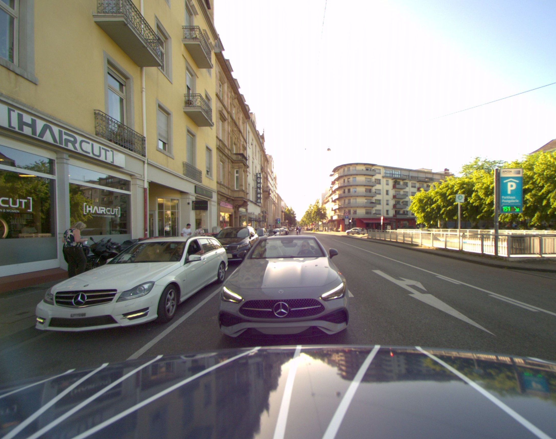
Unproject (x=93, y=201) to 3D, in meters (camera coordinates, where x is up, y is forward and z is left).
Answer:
(0.83, 12.07, 8.74)

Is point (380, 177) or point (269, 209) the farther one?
point (380, 177)

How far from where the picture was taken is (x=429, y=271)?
7.90 m

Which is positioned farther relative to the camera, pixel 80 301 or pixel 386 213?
pixel 386 213

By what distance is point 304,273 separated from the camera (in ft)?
12.1

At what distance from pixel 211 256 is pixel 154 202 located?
9.43 m

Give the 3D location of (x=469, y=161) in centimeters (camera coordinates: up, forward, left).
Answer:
(1039, 3887, -3437)

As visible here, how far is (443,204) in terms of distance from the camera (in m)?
27.6

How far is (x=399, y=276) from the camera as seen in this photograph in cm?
718

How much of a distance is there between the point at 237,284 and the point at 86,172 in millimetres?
7891

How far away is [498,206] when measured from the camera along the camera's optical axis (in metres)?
9.36

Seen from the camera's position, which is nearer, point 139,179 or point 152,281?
point 152,281

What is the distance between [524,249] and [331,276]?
10466mm

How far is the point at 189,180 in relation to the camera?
48.7 feet

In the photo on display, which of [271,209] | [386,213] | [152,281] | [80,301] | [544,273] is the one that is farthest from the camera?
[386,213]

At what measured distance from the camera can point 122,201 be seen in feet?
32.8

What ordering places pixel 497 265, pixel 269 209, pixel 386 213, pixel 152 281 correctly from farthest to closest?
pixel 386 213
pixel 269 209
pixel 497 265
pixel 152 281

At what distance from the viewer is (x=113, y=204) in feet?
39.4

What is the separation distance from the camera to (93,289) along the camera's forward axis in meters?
3.81

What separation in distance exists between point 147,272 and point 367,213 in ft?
196

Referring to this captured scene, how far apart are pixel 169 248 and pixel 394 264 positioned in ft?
28.6

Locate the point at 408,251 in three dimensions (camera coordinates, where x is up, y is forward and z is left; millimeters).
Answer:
(-2142, 14541, -8702)

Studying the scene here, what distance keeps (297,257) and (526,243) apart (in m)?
10.3
